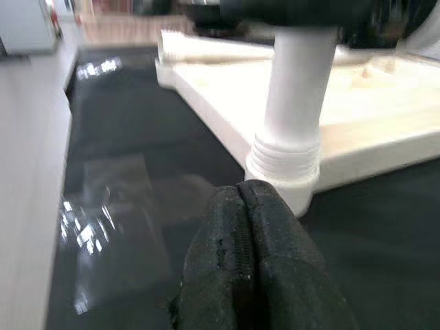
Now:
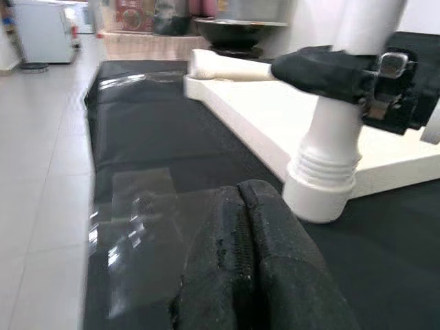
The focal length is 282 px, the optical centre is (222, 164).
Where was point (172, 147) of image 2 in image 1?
[148, 133]
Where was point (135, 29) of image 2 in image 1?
[114, 11]
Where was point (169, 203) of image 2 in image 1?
[142, 192]
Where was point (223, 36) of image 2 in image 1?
[204, 15]
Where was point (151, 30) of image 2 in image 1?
[132, 11]
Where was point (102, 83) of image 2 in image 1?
[77, 71]
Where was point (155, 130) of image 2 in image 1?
[130, 117]
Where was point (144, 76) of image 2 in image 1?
[120, 61]
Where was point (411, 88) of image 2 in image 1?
moved
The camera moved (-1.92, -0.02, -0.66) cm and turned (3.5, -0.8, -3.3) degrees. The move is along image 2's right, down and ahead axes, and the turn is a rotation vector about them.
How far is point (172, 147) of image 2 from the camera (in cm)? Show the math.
In image 1: (148, 133)
Lens distortion: small
With the camera's turn undone = (148, 133) rotated by (-3.5, 0.8, 3.3) degrees = (154, 146)
Shift in x = 154 − 172 = -18 px
Pixels from centre = 154 − 222 = -68 px
Depth = (focal length × move right − pixels from centre × move ahead) ÷ shift = (282 × (-1.92) − (-68) × (-0.66)) ÷ (-18) = (-541.44 − 44.88) ÷ (-18) = -586.32 ÷ (-18) = 32.6 cm
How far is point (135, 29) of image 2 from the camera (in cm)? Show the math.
In image 1: (114, 11)
Lens distortion: small
With the camera's turn undone = (114, 11) rotated by (-3.5, 0.8, 3.3) degrees = (130, 28)
Shift in x = 130 − 135 = -5 px, too small to triangulate
Estimated depth ≈ 103.8 cm
